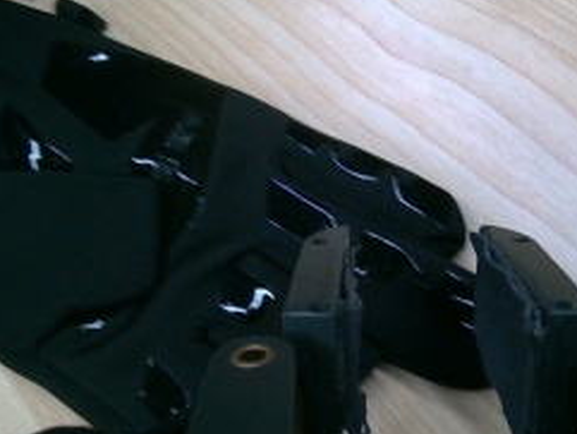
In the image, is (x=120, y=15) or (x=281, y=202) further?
(x=120, y=15)

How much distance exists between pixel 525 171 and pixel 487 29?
0.047 metres

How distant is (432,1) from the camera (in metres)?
0.160

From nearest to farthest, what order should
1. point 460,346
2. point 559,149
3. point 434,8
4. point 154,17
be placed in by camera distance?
point 460,346 < point 559,149 < point 434,8 < point 154,17

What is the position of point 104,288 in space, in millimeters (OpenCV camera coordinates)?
(-46, 19, 141)

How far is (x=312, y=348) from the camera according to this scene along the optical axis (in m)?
0.073

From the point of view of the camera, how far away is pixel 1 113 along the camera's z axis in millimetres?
173

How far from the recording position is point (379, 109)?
15.4cm

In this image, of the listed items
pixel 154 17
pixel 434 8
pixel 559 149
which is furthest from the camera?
pixel 154 17

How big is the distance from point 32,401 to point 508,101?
0.518 feet

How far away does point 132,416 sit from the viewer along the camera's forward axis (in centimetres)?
12.6

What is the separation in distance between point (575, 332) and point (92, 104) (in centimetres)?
14.8

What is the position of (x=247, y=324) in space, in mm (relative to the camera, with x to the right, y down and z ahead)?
(-9, 26, 129)

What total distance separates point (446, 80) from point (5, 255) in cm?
13.3

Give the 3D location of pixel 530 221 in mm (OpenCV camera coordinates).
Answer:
(65, 1, 132)

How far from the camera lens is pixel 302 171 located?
0.147 metres

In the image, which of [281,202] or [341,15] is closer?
[281,202]

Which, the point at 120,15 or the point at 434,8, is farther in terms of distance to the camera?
the point at 120,15

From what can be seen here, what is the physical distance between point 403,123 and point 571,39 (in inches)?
2.21

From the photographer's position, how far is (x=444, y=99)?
14.9 cm

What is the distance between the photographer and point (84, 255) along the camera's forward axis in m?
0.147

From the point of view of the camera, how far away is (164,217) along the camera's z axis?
5.81 inches

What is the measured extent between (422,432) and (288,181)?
75 mm
